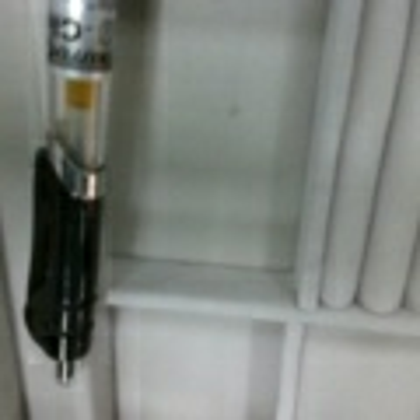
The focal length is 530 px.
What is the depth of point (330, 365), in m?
0.154
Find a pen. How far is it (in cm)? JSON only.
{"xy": [68, 201], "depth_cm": 10.8}
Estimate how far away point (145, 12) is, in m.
0.118
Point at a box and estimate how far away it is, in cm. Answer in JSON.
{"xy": [218, 292], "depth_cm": 13.1}
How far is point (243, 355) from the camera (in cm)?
15.5
